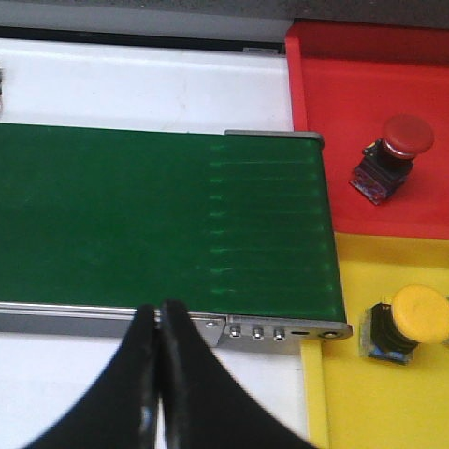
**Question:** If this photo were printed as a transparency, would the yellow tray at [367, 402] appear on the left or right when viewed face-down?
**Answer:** left

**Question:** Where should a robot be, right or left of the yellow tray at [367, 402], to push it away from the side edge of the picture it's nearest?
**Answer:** right

